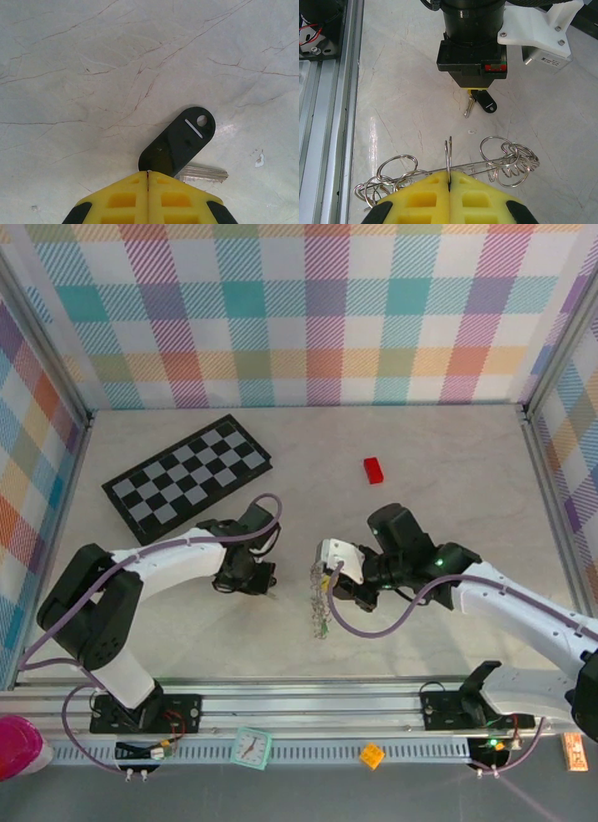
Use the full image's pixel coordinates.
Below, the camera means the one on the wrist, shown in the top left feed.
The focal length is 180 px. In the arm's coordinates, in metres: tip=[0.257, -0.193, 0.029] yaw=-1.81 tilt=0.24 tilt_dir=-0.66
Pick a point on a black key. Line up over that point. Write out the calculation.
Black key: at (180, 139)
Going straight down, the gripper lands at: (146, 172)
Gap right in the image ≈ 0.018 m
Gap up in the image ≈ 0.019 m
Image right, in the arm's axes = (cos(yaw), sin(yaw)) = (cos(-1.81), sin(-1.81)) = (-0.237, -0.972)
Image up, in the arm's axes = (-sin(yaw), cos(yaw)) = (0.972, -0.237)
Move = gap right · image right + gap up · image up = 0.018 · (-0.237, -0.972) + 0.019 · (0.972, -0.237) = (0.014, -0.022) m
New position = tip + move = (0.257, -0.193) + (0.014, -0.022) = (0.271, -0.215) m
Distance to move = √(0.014² + (-0.022)²) = 0.026 m
Lined up before the move (within 0.02 m)? 0.026 ≥ 0.02, so no
